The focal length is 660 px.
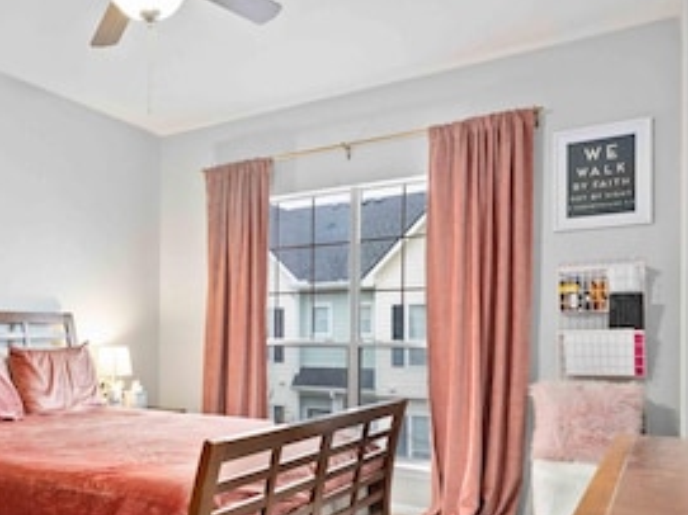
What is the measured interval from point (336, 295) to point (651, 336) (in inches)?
73.5

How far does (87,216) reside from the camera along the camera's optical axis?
4574 mm

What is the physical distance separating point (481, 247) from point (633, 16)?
1324 mm

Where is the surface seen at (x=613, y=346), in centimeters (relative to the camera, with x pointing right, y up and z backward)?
(131, -50, -387)

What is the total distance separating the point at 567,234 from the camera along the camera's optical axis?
4.12 m

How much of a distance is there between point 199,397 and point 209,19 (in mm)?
2790

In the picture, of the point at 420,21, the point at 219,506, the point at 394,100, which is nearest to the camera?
the point at 219,506

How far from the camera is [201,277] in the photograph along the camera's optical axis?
16.8 feet

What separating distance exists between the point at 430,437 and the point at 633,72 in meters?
2.25

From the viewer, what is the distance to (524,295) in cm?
407

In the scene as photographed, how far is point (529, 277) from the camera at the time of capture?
4.09m

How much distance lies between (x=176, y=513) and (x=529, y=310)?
107 inches

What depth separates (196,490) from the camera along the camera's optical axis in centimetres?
175

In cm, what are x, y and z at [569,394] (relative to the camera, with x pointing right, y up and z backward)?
(112, -75, -386)

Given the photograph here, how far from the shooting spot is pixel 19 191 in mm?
3998

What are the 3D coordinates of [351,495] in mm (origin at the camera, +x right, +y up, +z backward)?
(19, -1020, -2804)

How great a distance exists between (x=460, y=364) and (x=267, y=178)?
186 cm

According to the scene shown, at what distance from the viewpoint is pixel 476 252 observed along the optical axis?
4.17 metres

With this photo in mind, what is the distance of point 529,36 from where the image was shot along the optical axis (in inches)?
164

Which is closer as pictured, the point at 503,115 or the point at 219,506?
the point at 219,506

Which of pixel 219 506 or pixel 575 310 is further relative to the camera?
pixel 575 310

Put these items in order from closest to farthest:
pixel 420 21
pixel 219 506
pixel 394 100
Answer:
1. pixel 219 506
2. pixel 420 21
3. pixel 394 100
